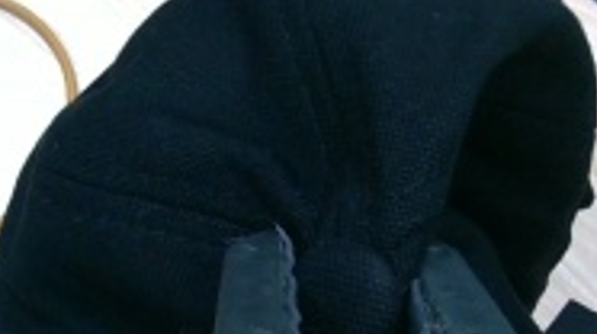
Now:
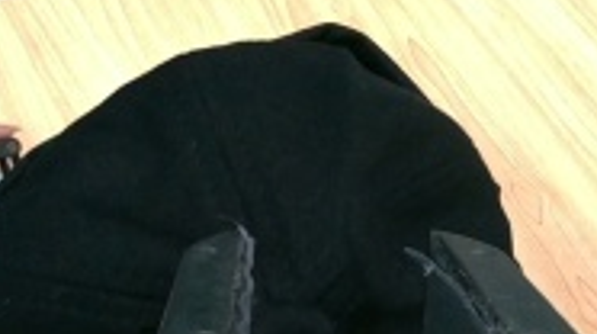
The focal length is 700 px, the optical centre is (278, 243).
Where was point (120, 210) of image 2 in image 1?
moved
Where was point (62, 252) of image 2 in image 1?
moved
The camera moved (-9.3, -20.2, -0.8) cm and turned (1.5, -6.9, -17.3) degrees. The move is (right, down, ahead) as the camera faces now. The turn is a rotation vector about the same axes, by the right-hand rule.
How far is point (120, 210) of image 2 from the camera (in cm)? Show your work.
In image 1: it moved, so can't triangulate
Depth ≈ 14.3 cm
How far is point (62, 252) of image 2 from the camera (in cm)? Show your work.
In image 1: it moved, so can't triangulate
Depth ≈ 14.2 cm
